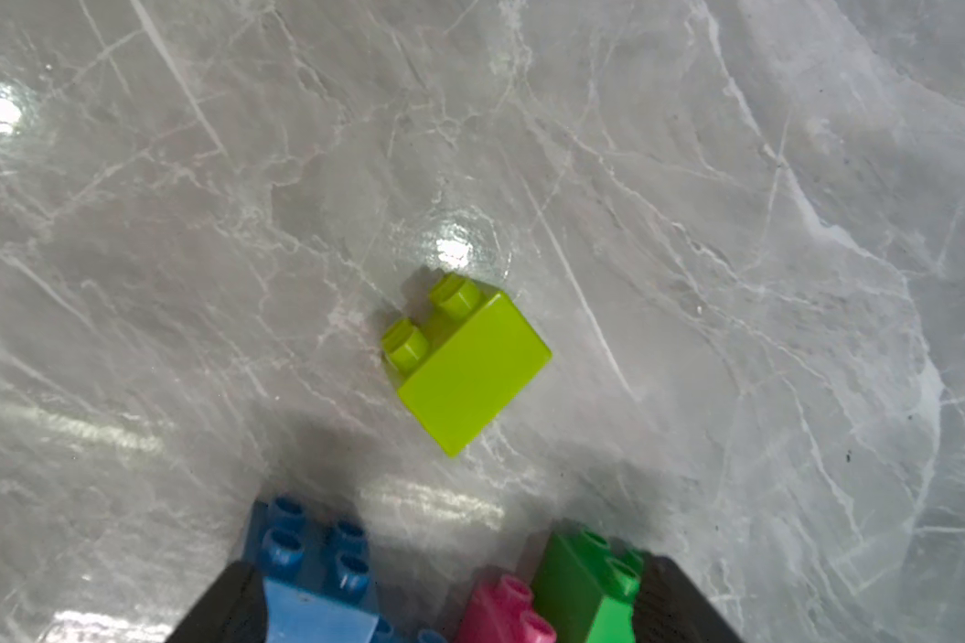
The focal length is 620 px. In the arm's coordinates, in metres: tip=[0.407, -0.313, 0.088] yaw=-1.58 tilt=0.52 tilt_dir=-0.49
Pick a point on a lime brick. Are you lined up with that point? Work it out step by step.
Lime brick: pixel (467, 367)
Spot straight below the gripper: (387, 444)
Offset right in the picture ≈ 0.013 m
Offset up in the picture ≈ 0.024 m
Picture right, in the arm's axes = (cos(yaw), sin(yaw)) = (cos(-1.58), sin(-1.58)) = (-0.009, -1.000)
Picture up, in the arm's axes = (-sin(yaw), cos(yaw)) = (1.000, -0.009)
Move = offset right * picture right + offset up * picture up = 0.013 * (-0.009, -1.000) + 0.024 * (1.000, -0.009) = (0.024, -0.013) m
New position = tip + move = (0.407, -0.313) + (0.024, -0.013) = (0.431, -0.326) m
Length of the move = sqrt(0.024^2 + (-0.013)^2) = 0.027 m
Lined up (within 0.02 m)? 0.027 >= 0.02, so no
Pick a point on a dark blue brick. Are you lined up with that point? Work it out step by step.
Dark blue brick: pixel (319, 560)
Spot straight below the gripper: (387, 444)
Offset right in the picture ≈ -0.018 m
Offset up in the picture ≈ -0.019 m
Picture right, in the arm's axes = (cos(yaw), sin(yaw)) = (cos(-1.58), sin(-1.58)) = (-0.009, -1.000)
Picture up, in the arm's axes = (-sin(yaw), cos(yaw)) = (1.000, -0.009)
Move = offset right * picture right + offset up * picture up = -0.018 * (-0.009, -1.000) + (-0.019) * (1.000, -0.009) = (-0.019, 0.018) m
New position = tip + move = (0.407, -0.313) + (-0.019, 0.018) = (0.388, -0.295) m
Length of the move = sqrt((-0.019)^2 + 0.018^2) = 0.026 m
Lined up (within 0.02 m)? 0.026 >= 0.02, so no
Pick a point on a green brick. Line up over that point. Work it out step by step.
Green brick: pixel (594, 608)
Spot straight below the gripper: (387, 444)
Offset right in the picture ≈ 0.045 m
Offset up in the picture ≈ -0.033 m
Picture right, in the arm's axes = (cos(yaw), sin(yaw)) = (cos(-1.58), sin(-1.58)) = (-0.009, -1.000)
Picture up, in the arm's axes = (-sin(yaw), cos(yaw)) = (1.000, -0.009)
Move = offset right * picture right + offset up * picture up = 0.045 * (-0.009, -1.000) + (-0.033) * (1.000, -0.009) = (-0.033, -0.045) m
New position = tip + move = (0.407, -0.313) + (-0.033, -0.045) = (0.374, -0.358) m
Length of the move = sqrt((-0.033)^2 + (-0.045)^2) = 0.056 m
Already lined up (within 0.02 m)? 0.056 >= 0.02, so no
